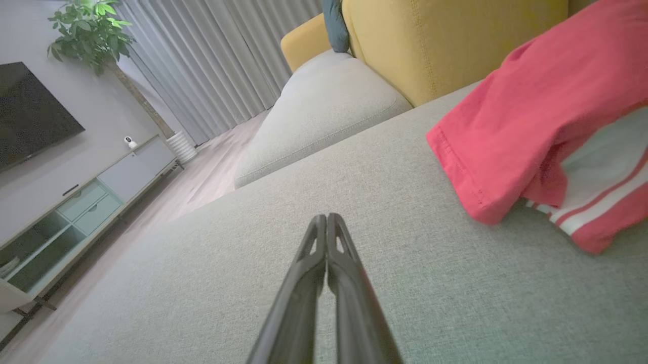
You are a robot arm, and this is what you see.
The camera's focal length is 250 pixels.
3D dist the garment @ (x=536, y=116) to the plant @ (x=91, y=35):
383.5 centimetres.
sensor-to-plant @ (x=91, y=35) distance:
244.7 centimetres.
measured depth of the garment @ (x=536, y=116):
16.3 centimetres.
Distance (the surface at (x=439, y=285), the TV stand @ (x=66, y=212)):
257.1 centimetres.
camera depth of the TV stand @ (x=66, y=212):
178.1 centimetres.
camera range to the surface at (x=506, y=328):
14.7 centimetres.
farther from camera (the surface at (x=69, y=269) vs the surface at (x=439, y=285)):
The surface at (x=69, y=269).
